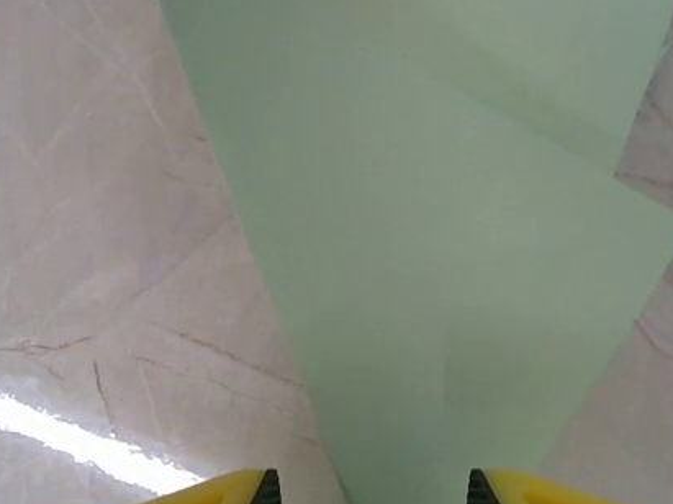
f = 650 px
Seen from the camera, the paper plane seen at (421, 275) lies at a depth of 12.5cm.
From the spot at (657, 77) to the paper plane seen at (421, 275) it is 6.0cm.
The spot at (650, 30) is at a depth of 12.2cm.
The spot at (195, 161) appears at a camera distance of 12.9cm.
